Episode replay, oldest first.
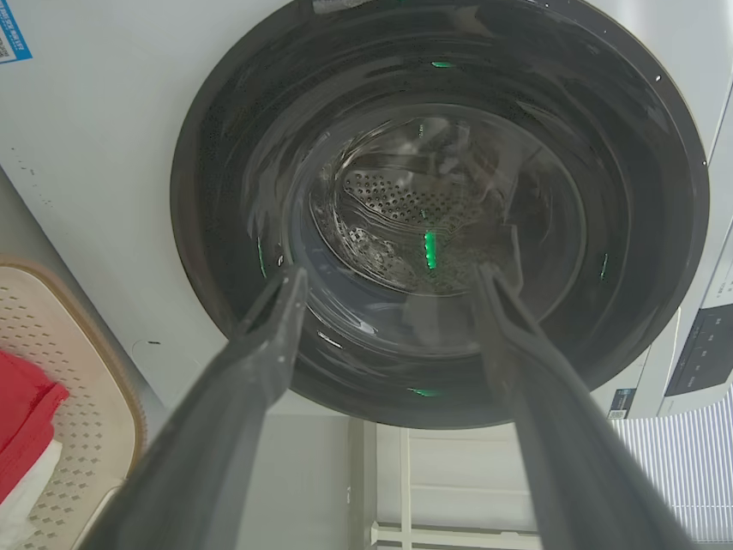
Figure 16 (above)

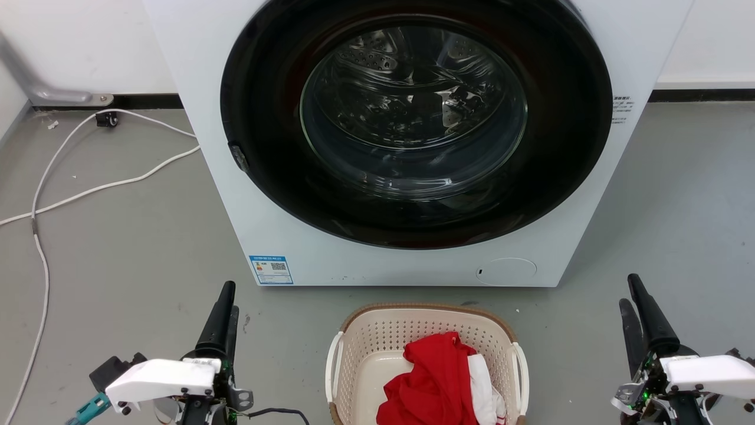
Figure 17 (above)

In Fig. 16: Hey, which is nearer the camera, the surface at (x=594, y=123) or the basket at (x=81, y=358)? the surface at (x=594, y=123)
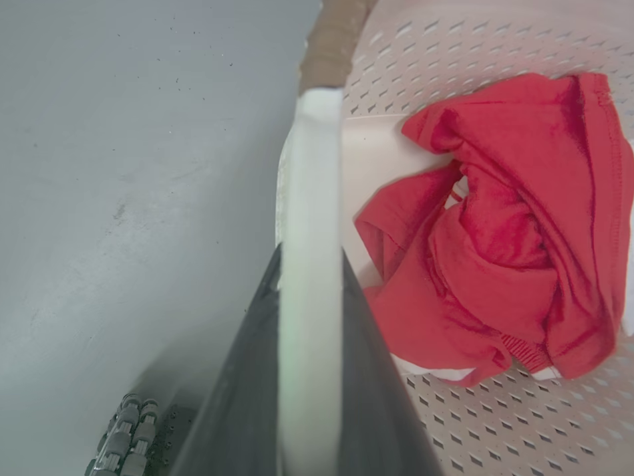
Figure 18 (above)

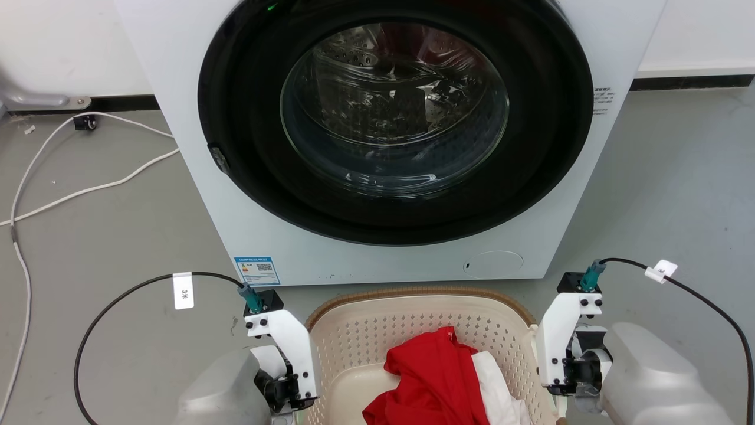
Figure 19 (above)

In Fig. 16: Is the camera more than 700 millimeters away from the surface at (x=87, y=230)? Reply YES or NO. NO
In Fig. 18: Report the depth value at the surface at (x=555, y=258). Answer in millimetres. 210 millimeters
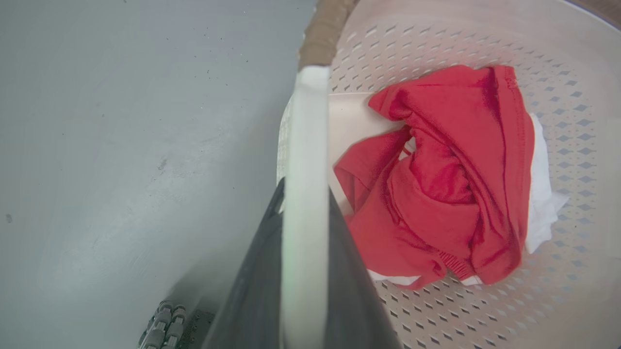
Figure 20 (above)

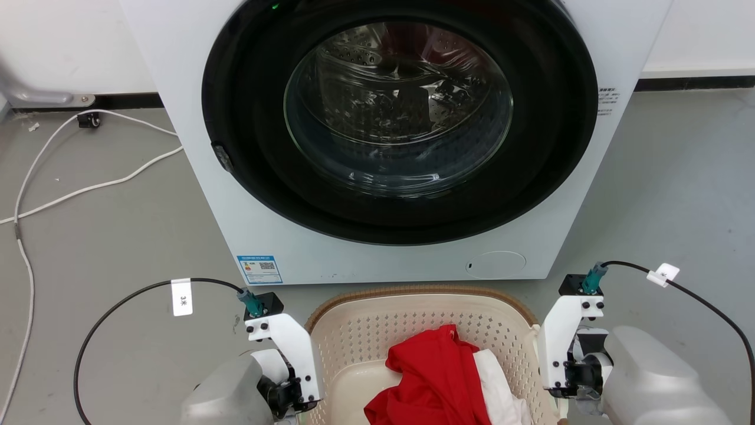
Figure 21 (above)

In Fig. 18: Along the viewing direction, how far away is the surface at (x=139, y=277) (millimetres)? 260 millimeters
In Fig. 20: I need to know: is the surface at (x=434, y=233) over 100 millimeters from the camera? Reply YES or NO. YES
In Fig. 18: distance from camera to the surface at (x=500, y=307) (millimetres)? 213 millimeters
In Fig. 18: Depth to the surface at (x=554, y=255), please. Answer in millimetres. 210 millimeters
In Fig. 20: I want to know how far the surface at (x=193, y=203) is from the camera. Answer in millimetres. 260 millimeters
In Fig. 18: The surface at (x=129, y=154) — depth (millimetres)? 251 millimeters
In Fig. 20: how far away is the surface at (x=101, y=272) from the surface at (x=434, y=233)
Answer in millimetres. 340 millimeters
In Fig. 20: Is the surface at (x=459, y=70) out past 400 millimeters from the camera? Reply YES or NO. NO
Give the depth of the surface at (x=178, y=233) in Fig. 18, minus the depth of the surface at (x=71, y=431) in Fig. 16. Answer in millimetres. -245 millimeters
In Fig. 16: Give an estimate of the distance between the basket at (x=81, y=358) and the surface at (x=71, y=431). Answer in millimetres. 115 millimeters
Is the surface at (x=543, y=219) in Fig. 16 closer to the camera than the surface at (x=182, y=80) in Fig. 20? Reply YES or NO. NO
